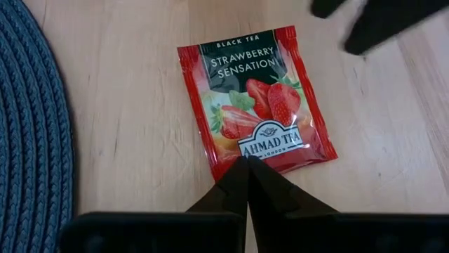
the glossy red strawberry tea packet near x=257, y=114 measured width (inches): 2.1
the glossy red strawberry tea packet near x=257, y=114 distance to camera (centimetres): 9.7
